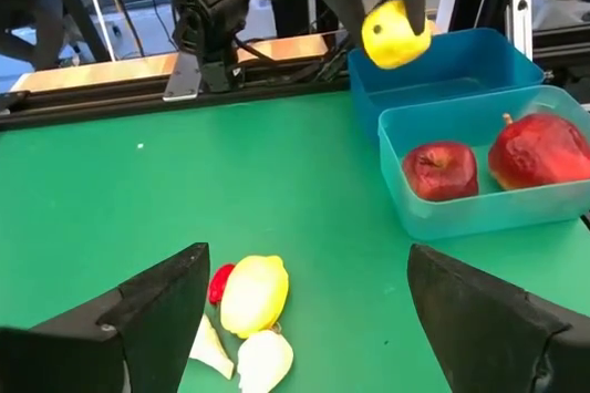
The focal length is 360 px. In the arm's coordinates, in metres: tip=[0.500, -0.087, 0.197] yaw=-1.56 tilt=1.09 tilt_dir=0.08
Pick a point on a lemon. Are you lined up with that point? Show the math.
Lemon: at (252, 293)
Going straight down, the gripper lands: below the image
Error right in the image ≈ -0.051 m
Error up in the image ≈ 0.074 m
Image right, in the arm's axes = (cos(yaw), sin(yaw)) = (cos(-1.56), sin(-1.56)) = (0.011, -1.000)
Image up, in the arm's axes = (-sin(yaw), cos(yaw)) = (1.000, 0.011)
Move = error right × image right + error up × image up = -0.051 × (0.011, -1.000) + 0.074 × (1.000, 0.011) = (0.073, 0.052) m
Goal = tip + move = (0.500, -0.087) + (0.073, 0.052) = (0.573, -0.035) m
Length of the move = √(0.073² + 0.052²) = 0.090 m
Lined up (within 0.02 m)? 0.090 ≥ 0.02, so no
